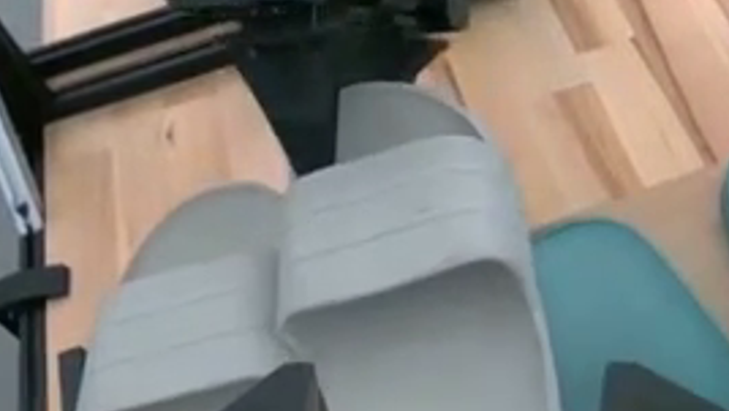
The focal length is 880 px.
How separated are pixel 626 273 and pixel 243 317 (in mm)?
161

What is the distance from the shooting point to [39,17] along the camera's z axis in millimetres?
863

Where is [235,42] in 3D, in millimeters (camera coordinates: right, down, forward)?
(-53, -68, 372)

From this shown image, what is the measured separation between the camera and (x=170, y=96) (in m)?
0.740

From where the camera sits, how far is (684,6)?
0.675 metres

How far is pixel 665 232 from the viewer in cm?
40.7

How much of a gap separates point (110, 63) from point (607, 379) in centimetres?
72.4

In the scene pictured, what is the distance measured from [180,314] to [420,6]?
0.600 feet

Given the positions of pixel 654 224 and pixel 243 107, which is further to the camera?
pixel 243 107

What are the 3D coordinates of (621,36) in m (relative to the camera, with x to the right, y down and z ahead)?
(0.197, -0.128, 0.672)

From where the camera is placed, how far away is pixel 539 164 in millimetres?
623

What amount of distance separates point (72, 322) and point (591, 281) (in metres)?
0.406

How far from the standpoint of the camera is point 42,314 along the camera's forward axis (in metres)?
0.643

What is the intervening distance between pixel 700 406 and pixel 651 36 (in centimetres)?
62.2

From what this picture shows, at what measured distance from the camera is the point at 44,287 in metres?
0.648

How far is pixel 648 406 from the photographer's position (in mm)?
90

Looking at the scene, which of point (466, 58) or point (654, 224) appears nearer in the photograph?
point (654, 224)

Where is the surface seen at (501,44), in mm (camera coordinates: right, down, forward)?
(109, -125, 696)

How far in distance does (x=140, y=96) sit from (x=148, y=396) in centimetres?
44.5

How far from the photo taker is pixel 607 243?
37.6cm
